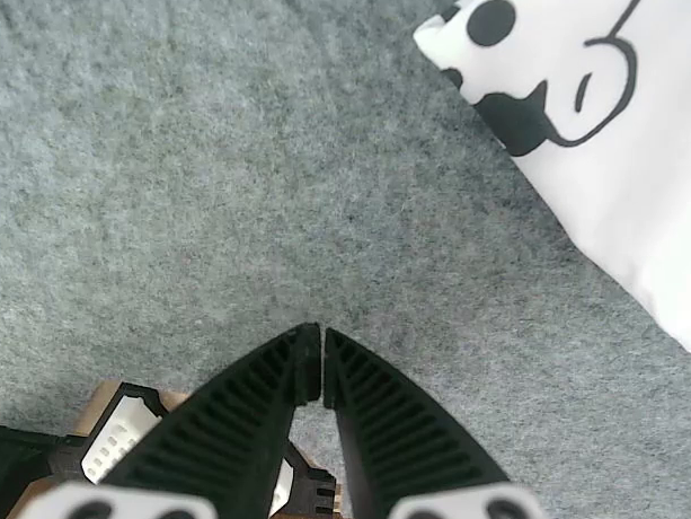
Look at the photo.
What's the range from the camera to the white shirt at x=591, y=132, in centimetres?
Roughly 13.6 centimetres.

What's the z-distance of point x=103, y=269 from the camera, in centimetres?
Approximately 22.0 centimetres.

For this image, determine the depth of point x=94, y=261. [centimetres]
21.8 centimetres or so.

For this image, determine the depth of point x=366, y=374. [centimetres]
The camera is 11.5 centimetres from point x=366, y=374.

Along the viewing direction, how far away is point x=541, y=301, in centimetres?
Approximately 20.5 centimetres.

